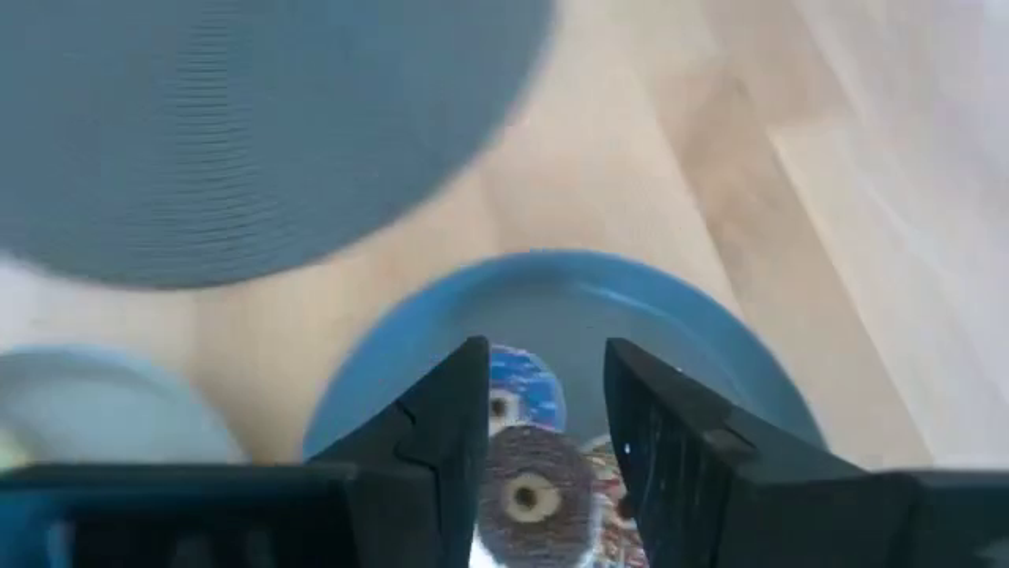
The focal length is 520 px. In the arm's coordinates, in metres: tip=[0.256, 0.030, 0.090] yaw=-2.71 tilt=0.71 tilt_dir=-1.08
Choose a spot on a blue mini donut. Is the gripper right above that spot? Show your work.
Blue mini donut: pixel (521, 387)
Going straight down, the gripper lands at: (545, 413)
Error right in the picture ≈ -0.009 m
Error up in the picture ≈ 0.010 m
Picture right, in the arm's axes = (cos(yaw), sin(yaw)) = (cos(-2.71), sin(-2.71)) = (-0.908, -0.418)
Picture up, in the arm's axes = (-sin(yaw), cos(yaw)) = (0.418, -0.908)
Move = error right × picture right + error up × picture up = -0.009 × (-0.908, -0.418) + 0.010 × (0.418, -0.908) = (0.012, -0.005) m
New position = tip + move = (0.256, 0.030) + (0.012, -0.005) = (0.268, 0.025) m
Distance to move = √(0.012² + (-0.005)²) = 0.013 m
Lined up (within 0.02 m)? 0.013 < 0.02, so yes
